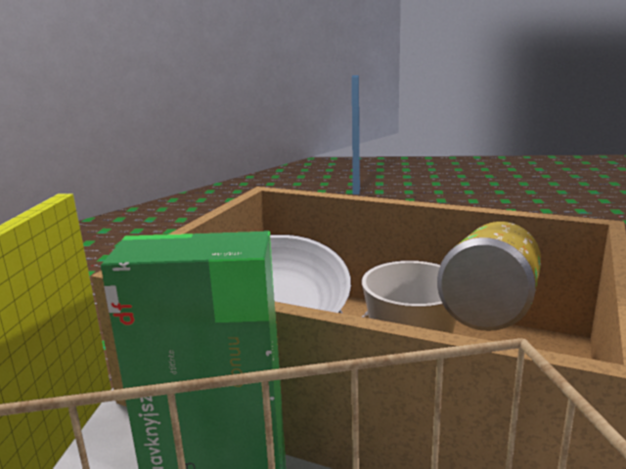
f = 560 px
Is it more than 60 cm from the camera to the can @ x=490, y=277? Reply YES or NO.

NO

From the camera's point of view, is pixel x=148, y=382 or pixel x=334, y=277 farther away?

pixel x=334, y=277

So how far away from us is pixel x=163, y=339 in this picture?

30.4 cm

